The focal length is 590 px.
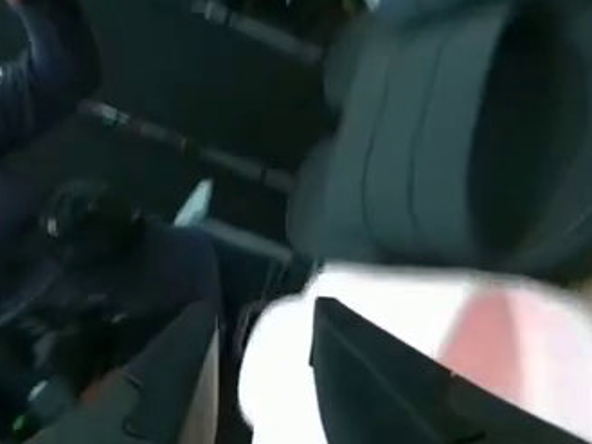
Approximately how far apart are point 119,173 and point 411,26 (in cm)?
186.7

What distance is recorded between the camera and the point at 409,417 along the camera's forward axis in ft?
0.221

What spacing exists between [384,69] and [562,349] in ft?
0.502

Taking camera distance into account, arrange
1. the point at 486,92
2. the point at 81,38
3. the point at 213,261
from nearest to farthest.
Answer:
1. the point at 486,92
2. the point at 81,38
3. the point at 213,261

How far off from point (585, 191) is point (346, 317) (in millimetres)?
136

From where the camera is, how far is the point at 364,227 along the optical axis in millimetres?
256

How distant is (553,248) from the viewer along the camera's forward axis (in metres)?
0.205

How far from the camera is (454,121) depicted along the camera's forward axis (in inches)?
8.93

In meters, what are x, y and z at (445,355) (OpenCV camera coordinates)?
(0.046, 0.042, 0.192)

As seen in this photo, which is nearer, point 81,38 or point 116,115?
point 81,38

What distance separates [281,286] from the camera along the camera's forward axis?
0.860 meters

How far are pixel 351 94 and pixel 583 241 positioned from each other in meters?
0.145

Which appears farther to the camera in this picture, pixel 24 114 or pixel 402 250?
pixel 24 114

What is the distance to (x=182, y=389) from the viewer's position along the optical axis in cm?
6.8

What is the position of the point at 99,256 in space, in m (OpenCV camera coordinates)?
(-0.269, 0.047, 0.766)

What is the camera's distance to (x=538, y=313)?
19.7 cm

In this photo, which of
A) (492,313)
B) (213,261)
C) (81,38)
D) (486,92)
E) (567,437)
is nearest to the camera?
(567,437)

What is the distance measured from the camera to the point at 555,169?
215mm

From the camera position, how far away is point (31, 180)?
2.544 ft

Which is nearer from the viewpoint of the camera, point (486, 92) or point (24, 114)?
point (486, 92)

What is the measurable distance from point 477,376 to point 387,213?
7.6 cm

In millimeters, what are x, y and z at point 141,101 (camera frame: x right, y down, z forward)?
(-562, -437, 2050)

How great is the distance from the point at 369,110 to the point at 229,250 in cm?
59.3
